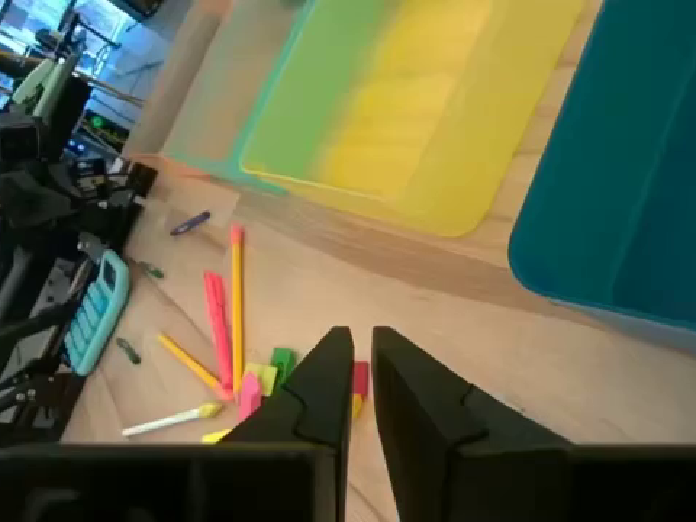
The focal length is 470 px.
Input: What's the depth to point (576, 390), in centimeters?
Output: Roughly 20.1 centimeters.
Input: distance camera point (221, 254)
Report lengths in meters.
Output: Around 0.465 meters.
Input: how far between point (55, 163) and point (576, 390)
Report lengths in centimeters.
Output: About 58.2 centimeters.
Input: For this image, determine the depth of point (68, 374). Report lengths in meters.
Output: The camera is 0.597 meters from point (68, 374).
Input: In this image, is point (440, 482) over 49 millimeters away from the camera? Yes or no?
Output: Yes.
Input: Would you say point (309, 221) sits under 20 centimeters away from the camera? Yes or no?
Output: No.
